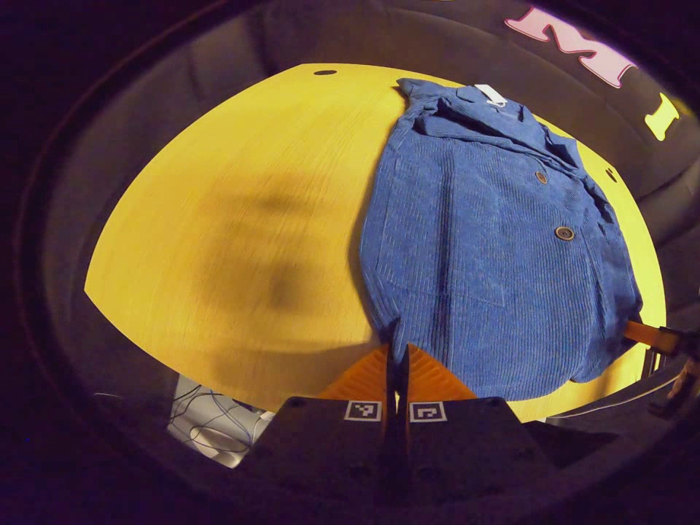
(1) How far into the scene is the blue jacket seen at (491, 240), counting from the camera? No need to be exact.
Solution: 17cm
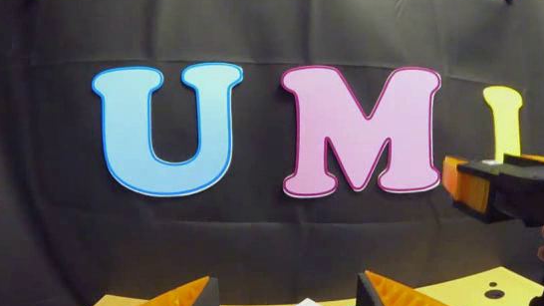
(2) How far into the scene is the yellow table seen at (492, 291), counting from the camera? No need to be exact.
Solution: 59cm
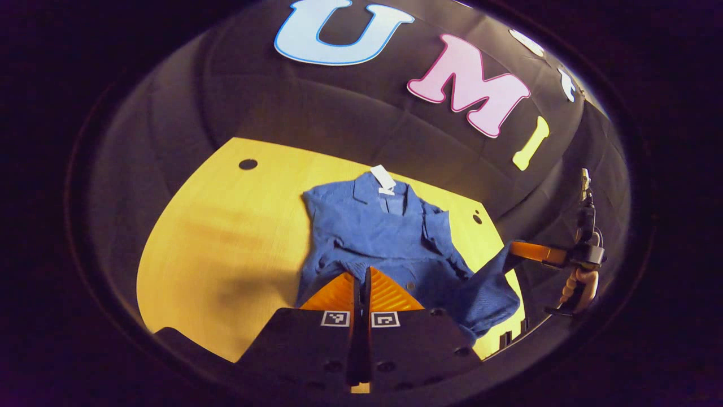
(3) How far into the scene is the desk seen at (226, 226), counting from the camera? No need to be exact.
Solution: 31cm
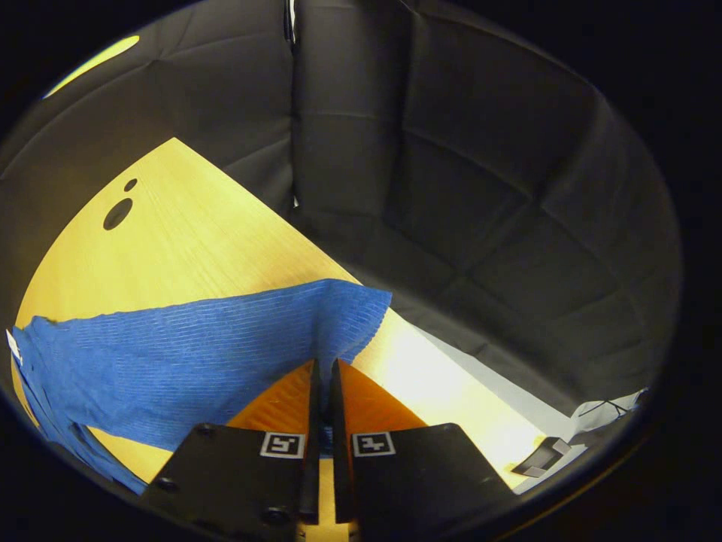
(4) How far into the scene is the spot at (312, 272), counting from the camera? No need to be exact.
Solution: 17cm
